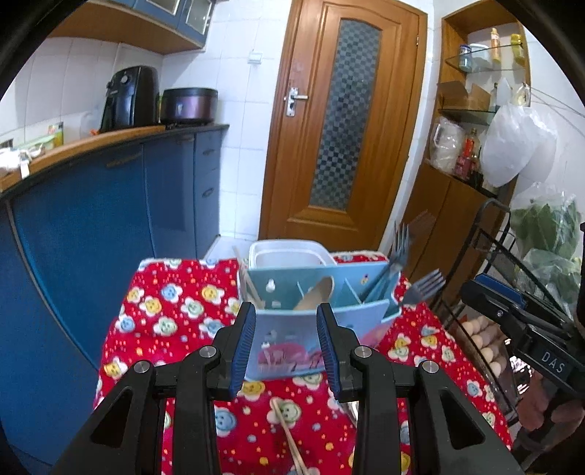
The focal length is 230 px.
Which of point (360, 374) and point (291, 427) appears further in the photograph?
point (291, 427)

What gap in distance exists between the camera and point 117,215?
19.44 inches

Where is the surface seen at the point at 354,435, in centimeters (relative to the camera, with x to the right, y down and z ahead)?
(7.7, 21.6, 18.9)

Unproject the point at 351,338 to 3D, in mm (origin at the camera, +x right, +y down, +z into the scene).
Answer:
(27, 37, 87)

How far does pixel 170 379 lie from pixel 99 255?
584 millimetres

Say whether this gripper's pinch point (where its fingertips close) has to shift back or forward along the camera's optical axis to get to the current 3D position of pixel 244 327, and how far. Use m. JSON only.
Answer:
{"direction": "back", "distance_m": 0.034}

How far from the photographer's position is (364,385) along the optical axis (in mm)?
62

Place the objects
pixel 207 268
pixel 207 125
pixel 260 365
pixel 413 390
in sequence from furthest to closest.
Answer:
pixel 207 125 → pixel 207 268 → pixel 260 365 → pixel 413 390

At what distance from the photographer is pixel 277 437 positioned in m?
0.185

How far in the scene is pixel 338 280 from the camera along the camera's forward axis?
263 millimetres

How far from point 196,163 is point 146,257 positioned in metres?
0.525

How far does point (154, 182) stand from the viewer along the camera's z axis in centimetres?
65.2

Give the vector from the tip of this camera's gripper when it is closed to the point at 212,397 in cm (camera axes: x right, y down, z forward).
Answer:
(-2.6, 1.6, -6.8)

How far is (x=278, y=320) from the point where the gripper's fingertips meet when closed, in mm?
61

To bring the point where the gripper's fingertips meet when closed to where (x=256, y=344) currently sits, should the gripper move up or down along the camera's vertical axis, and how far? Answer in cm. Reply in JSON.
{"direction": "down", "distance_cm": 5.6}

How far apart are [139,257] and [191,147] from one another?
53.0 centimetres

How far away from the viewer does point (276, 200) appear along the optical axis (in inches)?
55.68

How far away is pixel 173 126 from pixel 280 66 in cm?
68.7

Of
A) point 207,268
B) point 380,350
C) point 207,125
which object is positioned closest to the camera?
point 380,350

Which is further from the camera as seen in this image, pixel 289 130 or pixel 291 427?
pixel 289 130

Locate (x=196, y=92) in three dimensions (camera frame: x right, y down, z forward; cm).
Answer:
(-44.6, -76.7, 83.7)

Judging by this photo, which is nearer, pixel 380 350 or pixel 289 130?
pixel 380 350

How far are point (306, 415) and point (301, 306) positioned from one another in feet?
0.460

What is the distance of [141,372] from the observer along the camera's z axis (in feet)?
0.193

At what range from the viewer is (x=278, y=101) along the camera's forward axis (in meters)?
1.084

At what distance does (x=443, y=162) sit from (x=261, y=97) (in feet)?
3.550

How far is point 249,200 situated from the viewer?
57.31 inches
